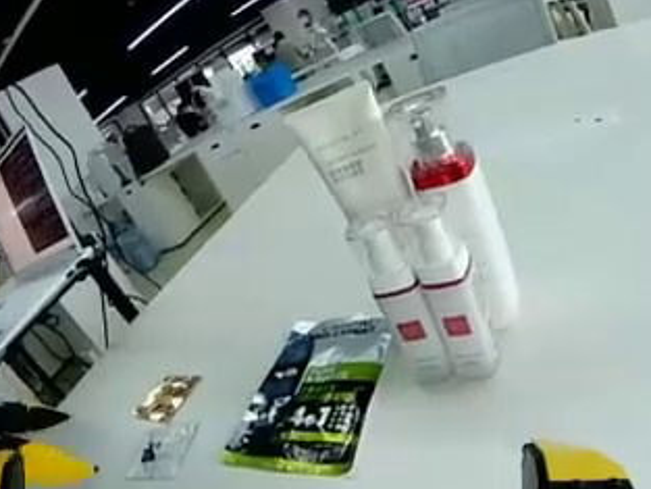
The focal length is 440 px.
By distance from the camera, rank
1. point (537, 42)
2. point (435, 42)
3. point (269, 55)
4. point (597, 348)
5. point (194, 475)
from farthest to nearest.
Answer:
1. point (269, 55)
2. point (435, 42)
3. point (537, 42)
4. point (194, 475)
5. point (597, 348)

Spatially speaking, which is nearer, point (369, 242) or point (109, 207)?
point (369, 242)

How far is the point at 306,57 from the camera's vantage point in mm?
4825

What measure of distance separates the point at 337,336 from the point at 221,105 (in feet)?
9.705

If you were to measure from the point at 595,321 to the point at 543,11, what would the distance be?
40.19 inches

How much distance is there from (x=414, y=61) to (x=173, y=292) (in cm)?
202.3

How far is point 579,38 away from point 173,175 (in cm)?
350.3

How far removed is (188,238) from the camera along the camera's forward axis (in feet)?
12.153

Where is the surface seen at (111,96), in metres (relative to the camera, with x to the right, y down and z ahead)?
(-2.746, -1.975, 5.004)

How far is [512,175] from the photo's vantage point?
46.3 cm

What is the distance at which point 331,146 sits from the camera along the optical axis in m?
0.267

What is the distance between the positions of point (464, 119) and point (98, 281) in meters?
0.763

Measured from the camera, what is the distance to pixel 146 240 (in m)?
3.687

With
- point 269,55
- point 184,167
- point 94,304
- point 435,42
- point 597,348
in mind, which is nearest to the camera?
point 597,348

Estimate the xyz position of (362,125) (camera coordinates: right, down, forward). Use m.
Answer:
(0.023, -0.071, 0.257)

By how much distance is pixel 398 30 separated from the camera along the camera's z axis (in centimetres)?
310.3

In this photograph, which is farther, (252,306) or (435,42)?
(435,42)

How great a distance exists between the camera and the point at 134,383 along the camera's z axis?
0.475 metres

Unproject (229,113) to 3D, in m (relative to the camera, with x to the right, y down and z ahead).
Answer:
(-0.672, -0.951, 3.004)

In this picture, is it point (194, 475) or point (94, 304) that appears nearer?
point (194, 475)

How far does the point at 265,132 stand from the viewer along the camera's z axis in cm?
277.8

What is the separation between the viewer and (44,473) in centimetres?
20.3

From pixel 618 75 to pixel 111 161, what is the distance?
3.913 meters
